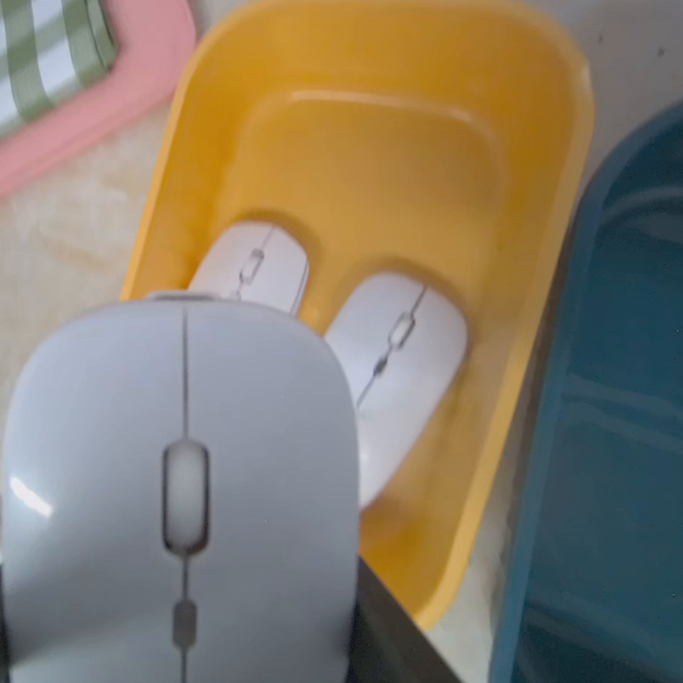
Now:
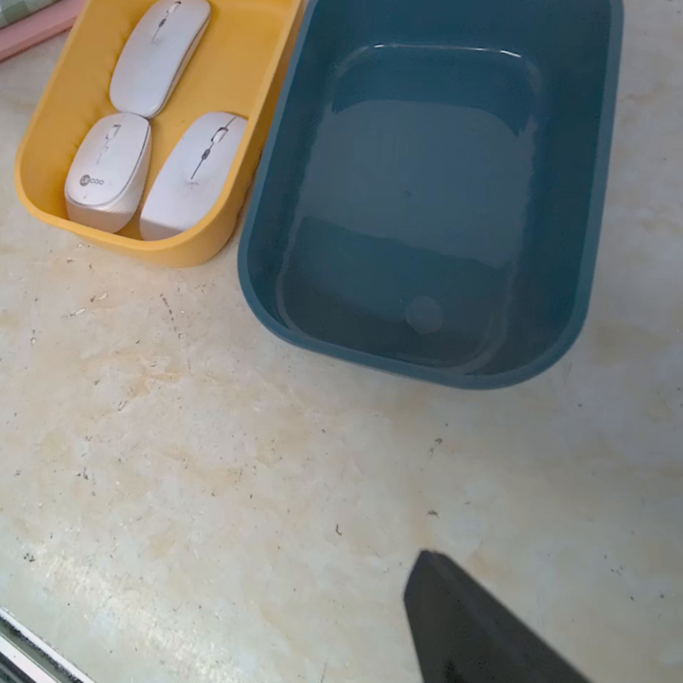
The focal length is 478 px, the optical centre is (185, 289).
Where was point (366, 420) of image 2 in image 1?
out of view
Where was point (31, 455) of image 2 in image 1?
out of view
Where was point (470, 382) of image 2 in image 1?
out of view
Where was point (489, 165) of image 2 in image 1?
out of view
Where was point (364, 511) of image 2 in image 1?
out of view
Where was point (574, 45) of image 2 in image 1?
out of view
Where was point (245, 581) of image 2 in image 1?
out of view
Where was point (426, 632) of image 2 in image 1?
on the gripper
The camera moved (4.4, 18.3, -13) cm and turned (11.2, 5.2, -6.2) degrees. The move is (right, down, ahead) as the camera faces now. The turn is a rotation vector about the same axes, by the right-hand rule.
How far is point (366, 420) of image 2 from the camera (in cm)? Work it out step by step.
Match in image 1: out of view, so can't triangulate
Depth by eye ≈ 28.2 cm
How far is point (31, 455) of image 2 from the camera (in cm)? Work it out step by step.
Match in image 1: out of view, so can't triangulate
Depth by eye ≈ 33.6 cm
